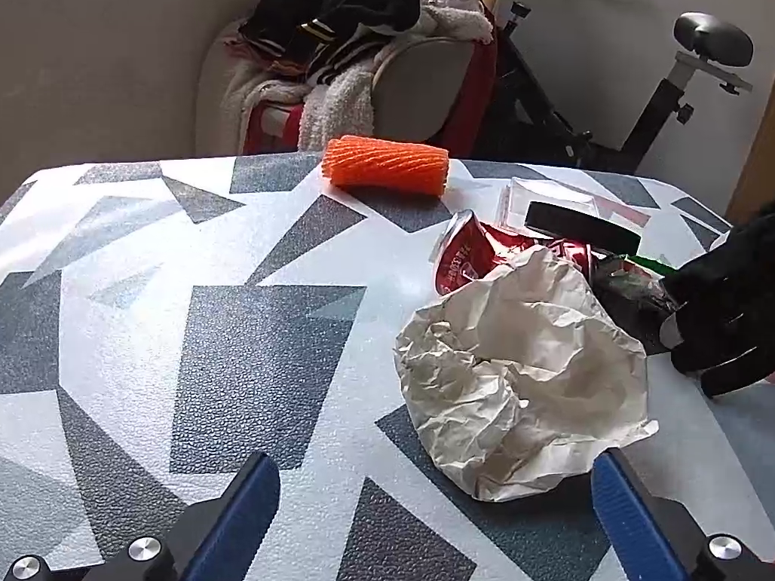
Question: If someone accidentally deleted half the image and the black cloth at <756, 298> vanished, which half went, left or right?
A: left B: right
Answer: B: right

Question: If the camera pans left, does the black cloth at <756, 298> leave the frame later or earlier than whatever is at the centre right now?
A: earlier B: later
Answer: A: earlier

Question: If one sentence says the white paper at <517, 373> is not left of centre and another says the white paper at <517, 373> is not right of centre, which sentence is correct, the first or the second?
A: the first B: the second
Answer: A: the first

